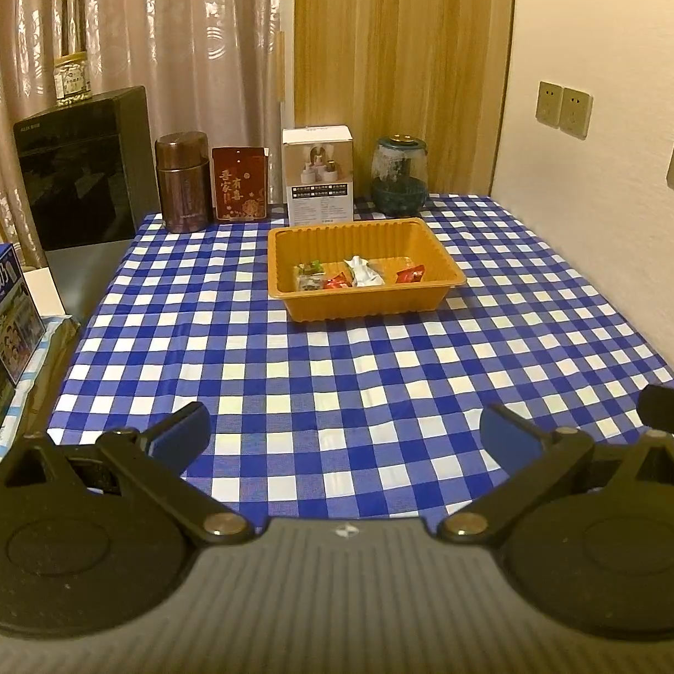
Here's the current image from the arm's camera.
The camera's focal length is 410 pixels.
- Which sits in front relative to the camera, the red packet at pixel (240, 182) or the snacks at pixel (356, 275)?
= snacks
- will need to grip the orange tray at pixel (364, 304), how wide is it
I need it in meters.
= 0.276
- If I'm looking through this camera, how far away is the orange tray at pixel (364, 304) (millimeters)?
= 576
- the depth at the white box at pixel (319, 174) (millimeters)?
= 777
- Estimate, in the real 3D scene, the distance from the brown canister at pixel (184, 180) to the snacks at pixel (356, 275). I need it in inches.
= 15.9
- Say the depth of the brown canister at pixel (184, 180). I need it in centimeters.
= 74.5
